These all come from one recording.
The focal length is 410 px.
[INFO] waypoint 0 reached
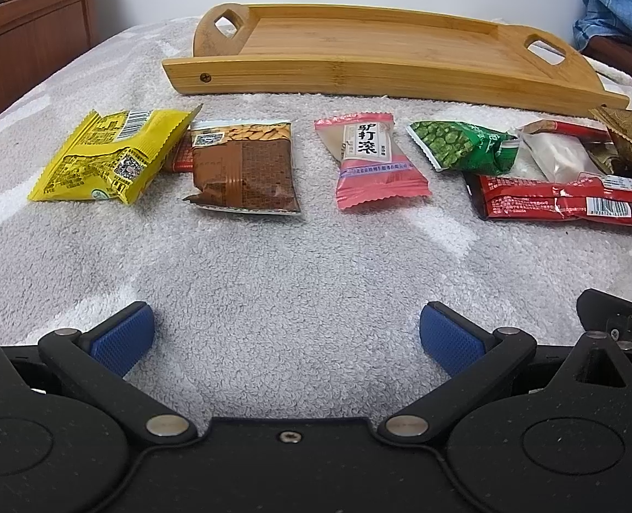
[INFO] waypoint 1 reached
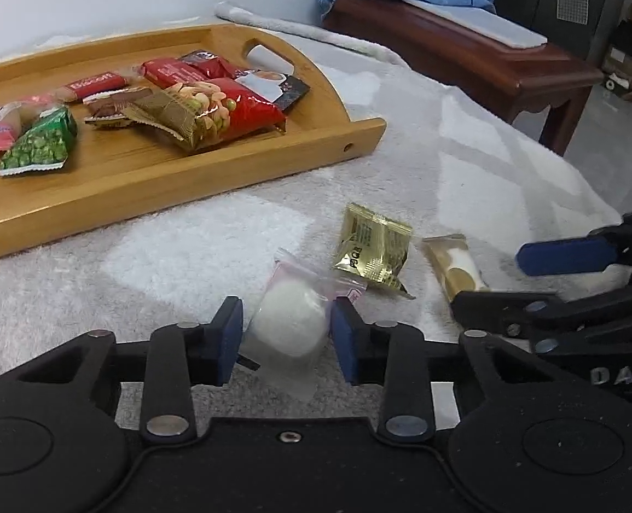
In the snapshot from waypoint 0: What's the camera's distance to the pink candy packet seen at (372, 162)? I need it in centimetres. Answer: 18.8
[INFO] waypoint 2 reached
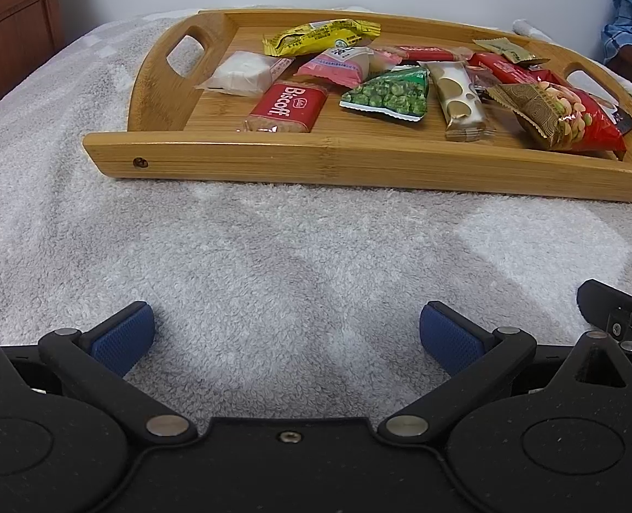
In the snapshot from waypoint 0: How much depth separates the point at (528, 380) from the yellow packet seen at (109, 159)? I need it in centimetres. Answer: 9.2
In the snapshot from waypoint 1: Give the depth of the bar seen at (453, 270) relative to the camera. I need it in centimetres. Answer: 20.5
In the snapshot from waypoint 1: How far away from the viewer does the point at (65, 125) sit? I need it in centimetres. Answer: 20.3
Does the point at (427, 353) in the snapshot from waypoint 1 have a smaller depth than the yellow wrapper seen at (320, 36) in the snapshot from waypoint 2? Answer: yes
